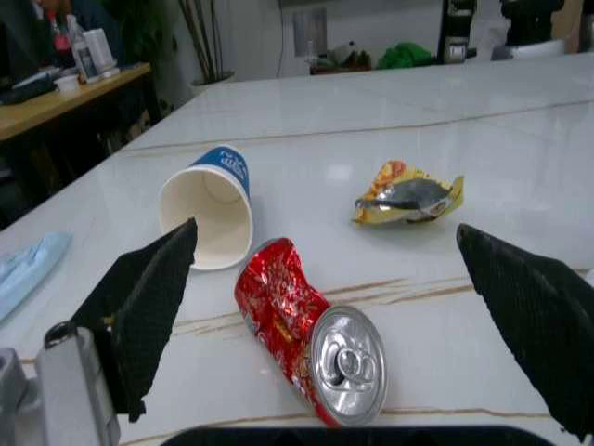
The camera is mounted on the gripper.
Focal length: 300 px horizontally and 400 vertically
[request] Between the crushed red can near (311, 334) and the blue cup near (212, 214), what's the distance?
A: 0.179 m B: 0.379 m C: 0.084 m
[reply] A
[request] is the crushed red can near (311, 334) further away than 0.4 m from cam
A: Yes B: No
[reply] B
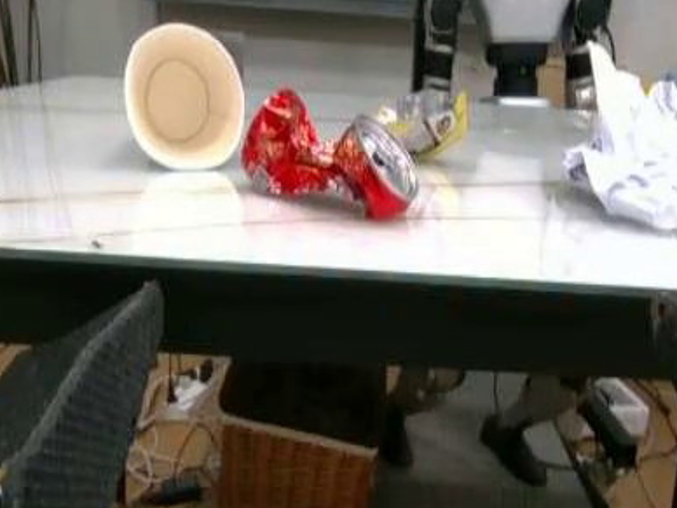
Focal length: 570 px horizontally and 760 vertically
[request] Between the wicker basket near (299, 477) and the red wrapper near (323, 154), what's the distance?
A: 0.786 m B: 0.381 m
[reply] A
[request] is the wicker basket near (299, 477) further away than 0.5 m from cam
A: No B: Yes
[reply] B
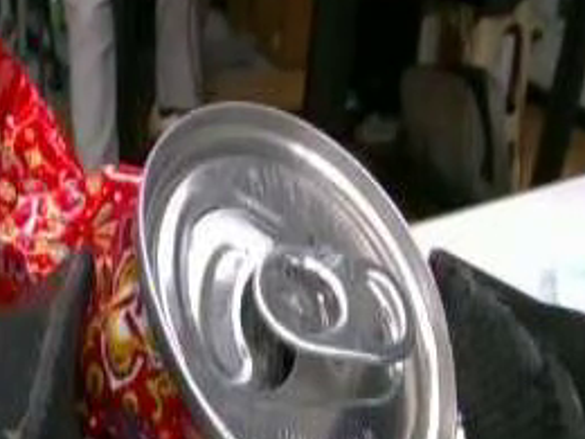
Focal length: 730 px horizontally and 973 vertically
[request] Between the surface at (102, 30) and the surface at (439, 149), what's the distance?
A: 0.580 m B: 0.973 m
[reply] B
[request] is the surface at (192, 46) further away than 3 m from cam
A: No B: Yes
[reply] A
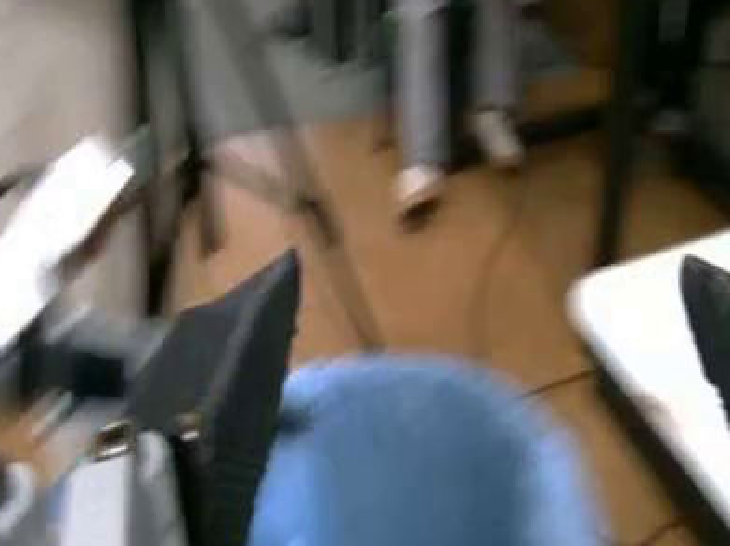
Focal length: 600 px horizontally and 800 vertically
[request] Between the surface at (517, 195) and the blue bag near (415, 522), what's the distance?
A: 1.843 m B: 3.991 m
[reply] A
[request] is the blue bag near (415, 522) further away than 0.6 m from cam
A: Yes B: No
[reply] B
